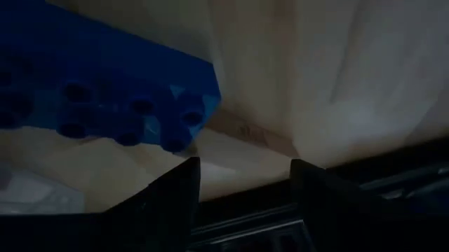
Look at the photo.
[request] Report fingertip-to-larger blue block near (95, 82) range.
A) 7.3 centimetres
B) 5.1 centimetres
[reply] A)
